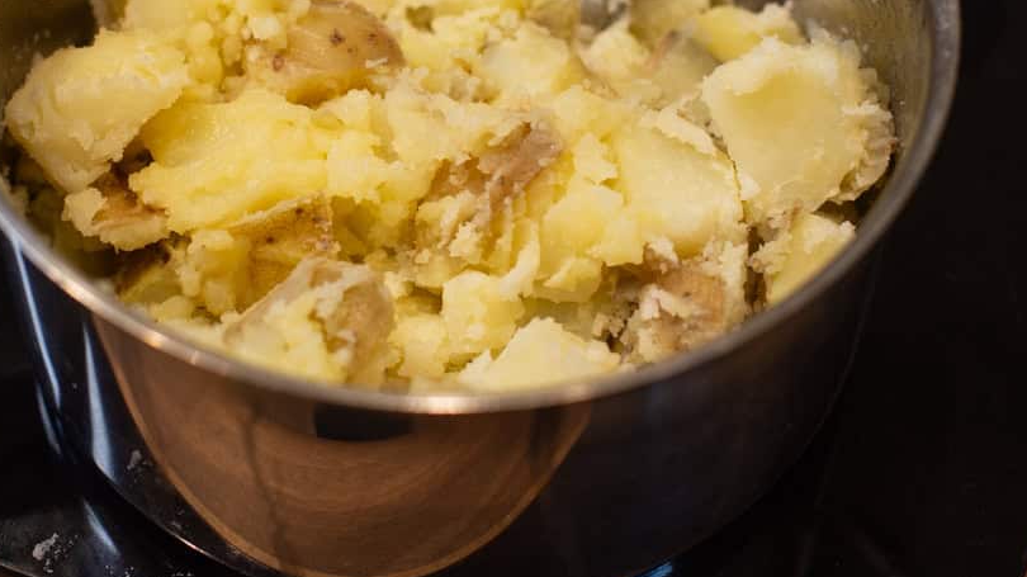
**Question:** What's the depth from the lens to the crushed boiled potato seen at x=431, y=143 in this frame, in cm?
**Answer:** The camera is 37.7 cm from the crushed boiled potato seen at x=431, y=143.

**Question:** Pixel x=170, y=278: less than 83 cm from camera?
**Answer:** yes

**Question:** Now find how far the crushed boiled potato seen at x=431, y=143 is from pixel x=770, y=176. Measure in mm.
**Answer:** They're about 59 mm apart.

